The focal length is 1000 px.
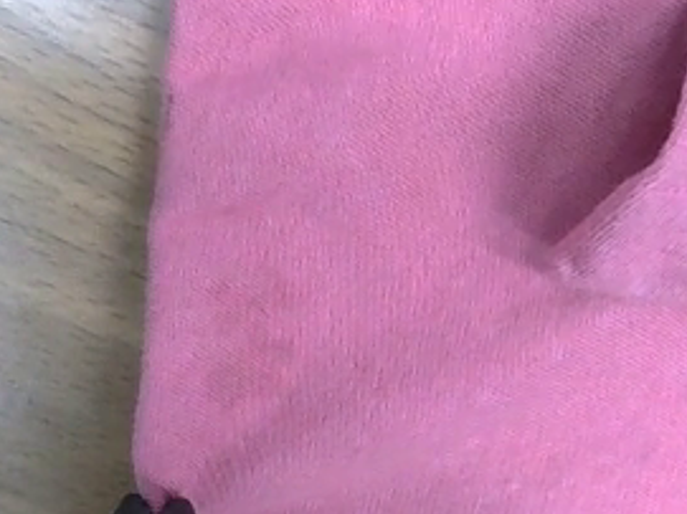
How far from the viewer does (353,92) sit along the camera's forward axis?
14.8 cm

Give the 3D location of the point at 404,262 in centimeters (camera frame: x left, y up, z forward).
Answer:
(-0.9, -0.1, 15.2)

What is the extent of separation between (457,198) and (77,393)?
2.54 inches

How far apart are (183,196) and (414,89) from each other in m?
0.04

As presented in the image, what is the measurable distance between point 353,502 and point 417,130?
0.188 ft

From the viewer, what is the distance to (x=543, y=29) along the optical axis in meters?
0.15

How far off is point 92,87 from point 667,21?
8.2cm

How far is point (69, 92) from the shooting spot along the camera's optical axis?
14.2cm

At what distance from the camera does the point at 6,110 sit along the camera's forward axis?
140 mm

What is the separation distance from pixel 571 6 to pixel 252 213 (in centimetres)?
5.3

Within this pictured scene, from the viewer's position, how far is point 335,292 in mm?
151

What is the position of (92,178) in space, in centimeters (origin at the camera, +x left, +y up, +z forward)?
(3.7, 1.2, 14.4)

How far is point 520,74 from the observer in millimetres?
152

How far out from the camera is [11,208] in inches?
5.62

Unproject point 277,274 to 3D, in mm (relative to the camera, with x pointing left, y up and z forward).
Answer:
(10, -3, 150)

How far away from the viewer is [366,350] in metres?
0.15

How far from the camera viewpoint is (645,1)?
0.15m

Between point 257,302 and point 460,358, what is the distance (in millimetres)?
32
